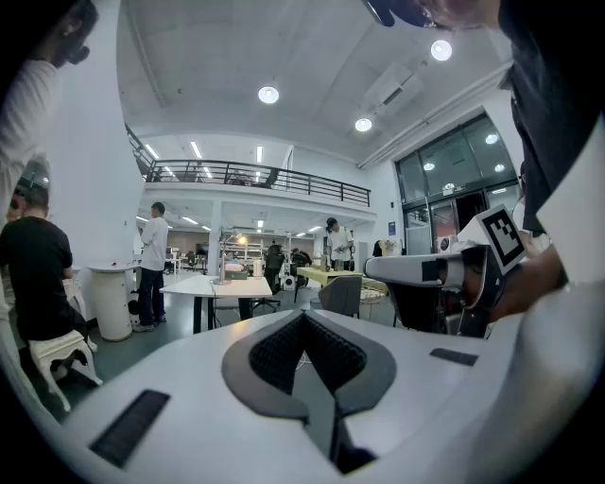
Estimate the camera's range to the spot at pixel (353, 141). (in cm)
Around 471.4 cm.

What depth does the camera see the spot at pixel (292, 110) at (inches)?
Somewhere near 138.8 in.

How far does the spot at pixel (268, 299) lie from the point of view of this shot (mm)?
Close to 2597 mm.

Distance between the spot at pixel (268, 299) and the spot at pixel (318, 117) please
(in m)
My estimate is 5.398 m.

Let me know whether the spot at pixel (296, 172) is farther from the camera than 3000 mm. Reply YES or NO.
YES.

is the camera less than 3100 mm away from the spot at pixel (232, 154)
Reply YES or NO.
NO.

